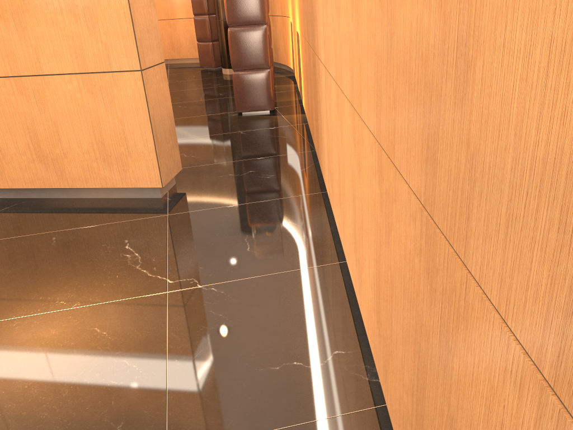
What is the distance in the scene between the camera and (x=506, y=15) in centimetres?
59

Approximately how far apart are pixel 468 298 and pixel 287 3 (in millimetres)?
8284

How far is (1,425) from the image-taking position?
5.86ft

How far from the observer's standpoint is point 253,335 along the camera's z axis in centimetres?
215

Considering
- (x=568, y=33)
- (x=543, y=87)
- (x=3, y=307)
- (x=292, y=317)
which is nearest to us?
(x=568, y=33)

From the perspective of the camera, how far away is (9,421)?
1797mm

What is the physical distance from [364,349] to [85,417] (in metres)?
1.09

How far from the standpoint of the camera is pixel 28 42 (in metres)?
3.31

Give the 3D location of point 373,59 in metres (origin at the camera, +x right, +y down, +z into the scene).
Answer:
(0.25, -0.44, 1.41)

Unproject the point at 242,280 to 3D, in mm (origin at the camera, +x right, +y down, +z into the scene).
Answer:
(-231, 338, 2575)

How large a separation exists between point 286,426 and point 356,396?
28cm

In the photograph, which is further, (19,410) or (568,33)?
(19,410)

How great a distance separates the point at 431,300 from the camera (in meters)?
1.00

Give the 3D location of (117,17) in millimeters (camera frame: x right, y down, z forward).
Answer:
(-1071, -1256, 3151)

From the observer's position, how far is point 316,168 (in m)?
4.09

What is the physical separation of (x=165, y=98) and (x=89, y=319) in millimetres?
1881

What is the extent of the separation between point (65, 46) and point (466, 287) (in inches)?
129

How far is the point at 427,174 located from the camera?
0.96 metres

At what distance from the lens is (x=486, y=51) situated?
0.65 meters

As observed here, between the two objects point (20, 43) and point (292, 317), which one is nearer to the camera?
point (292, 317)

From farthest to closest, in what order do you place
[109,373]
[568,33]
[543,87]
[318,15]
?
[318,15] > [109,373] > [543,87] > [568,33]

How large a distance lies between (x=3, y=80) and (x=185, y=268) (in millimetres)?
2012

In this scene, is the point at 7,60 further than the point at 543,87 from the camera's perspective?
Yes
